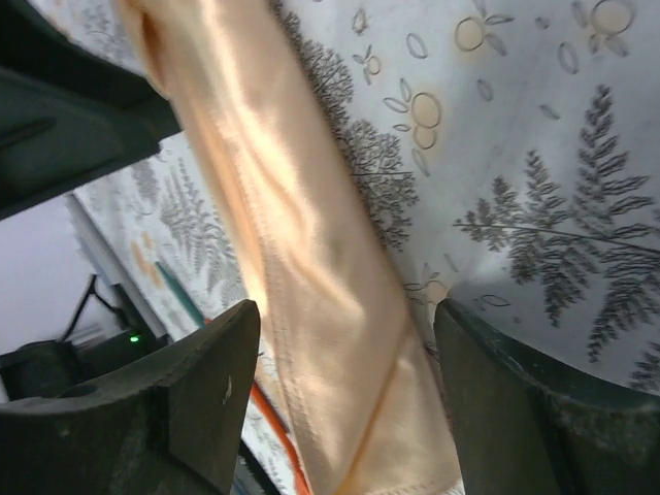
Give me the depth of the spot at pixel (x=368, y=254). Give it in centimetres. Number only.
16.0
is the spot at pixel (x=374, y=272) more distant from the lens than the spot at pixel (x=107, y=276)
No.
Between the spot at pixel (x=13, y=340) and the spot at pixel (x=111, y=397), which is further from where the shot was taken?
spot at pixel (x=13, y=340)
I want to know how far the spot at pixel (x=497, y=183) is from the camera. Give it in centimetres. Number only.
12.0
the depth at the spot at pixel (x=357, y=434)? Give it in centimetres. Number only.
17.1
